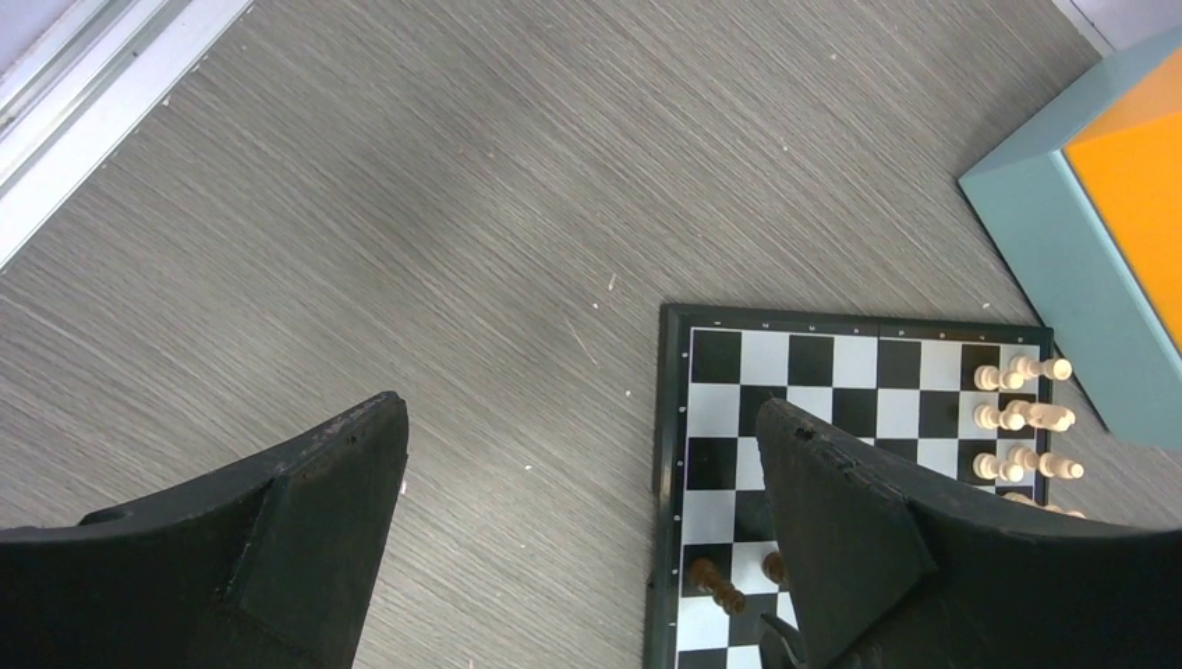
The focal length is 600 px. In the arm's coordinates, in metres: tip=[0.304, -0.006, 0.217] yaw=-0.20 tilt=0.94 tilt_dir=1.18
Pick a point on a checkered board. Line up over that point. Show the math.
Checkered board: at (876, 372)
Going straight down, the gripper lands at: (495, 385)
Error right in the picture ≈ 0.236 m
Error up in the picture ≈ 0.007 m
Picture right, in the arm's axes = (cos(yaw), sin(yaw)) = (cos(-0.20), sin(-0.20)) = (0.980, -0.199)
Picture up, in the arm's axes = (-sin(yaw), cos(yaw)) = (0.199, 0.980)
Move = error right × picture right + error up × picture up = 0.236 × (0.980, -0.199) + 0.007 × (0.199, 0.980) = (0.233, -0.040) m
Goal = tip + move = (0.304, -0.006) + (0.233, -0.040) = (0.537, -0.046) m
Length of the move = √(0.233² + (-0.040)²) = 0.236 m
Lined up before the move (within 0.02 m)? 0.236 ≥ 0.02, so no
